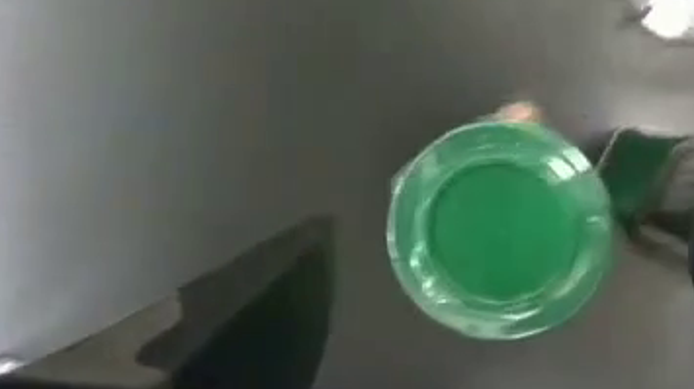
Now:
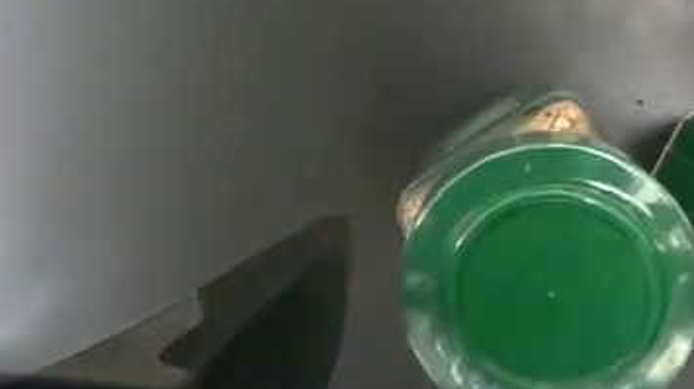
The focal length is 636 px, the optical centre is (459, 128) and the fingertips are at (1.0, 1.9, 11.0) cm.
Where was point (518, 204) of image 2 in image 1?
[472, 165]
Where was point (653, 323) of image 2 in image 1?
[569, 253]
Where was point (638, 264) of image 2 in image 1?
[557, 208]
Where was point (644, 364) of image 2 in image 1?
[560, 284]
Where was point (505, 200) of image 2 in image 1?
[463, 163]
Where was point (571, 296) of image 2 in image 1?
[511, 233]
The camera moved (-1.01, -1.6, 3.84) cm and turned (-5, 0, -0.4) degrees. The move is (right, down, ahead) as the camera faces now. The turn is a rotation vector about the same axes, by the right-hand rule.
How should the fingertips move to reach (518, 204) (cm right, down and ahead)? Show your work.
Match in image 1: (472, 165)
Lens distortion: small
Corrected for the turn = (472, 165) rotated by (5, 0, 0.4) degrees = (472, 110)
Parallax in y = 110 − 204 = -94 px
Pixels from centre = 110 − 128 = -18 px
Depth = (focal length × move down − pixels from centre × move ahead) ÷ parallax = (636 × (-1.6) − (-18) × 3.84) ÷ (-94) = (-1017.6 − (-69.12)) ÷ (-94) = -948.48 ÷ (-94) = 10.1 cm
Right of the camera = (x − centre x) × depth ÷ focal length = (518 − 459) × 10.1 ÷ 636 = 0.9 cm
Down from the camera = (y − centre y) × depth ÷ focal length = (204 − 128) × 10.1 ÷ 636 = 1.2 cm
Offset = (right, down, depth) − fingertips = (0.9, 1.2, 10.1) − (1.0, 1.9, 11.0) = (-0.1, -0.7, -0.9) cm
Between the fingers? yes
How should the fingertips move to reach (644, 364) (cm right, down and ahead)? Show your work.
Match in image 1: (560, 284)
Lens distortion: small
Corrected for the turn = (560, 284) rotated by (5, 0, 0.4) degrees = (557, 227)
Parallax in y = 227 − 364 = -137 px
Pixels from centre = 227 − 128 = 99 px
Depth = (focal length × move down − pixels from centre × move ahead) ÷ parallax = (636 × (-1.6) − 99 × 3.84) ÷ (-137) = (-1017.6 − 380.16) ÷ (-137) = -1397.76 ÷ (-137) = 10.2 cm
Right of the camera = (x − centre x) × depth ÷ focal length = (644 − 459) × 10.2 ÷ 636 = 3.0 cm
Down from the camera = (y − centre y) × depth ÷ focal length = (364 − 128) × 10.2 ÷ 636 = 3.8 cm
Offset = (right, down, depth) − fingertips = (3.0, 3.8, 10.2) − (1.0, 1.9, 11.0) = (2.0, 1.9, -0.8) cm
Between the fingers? maybe
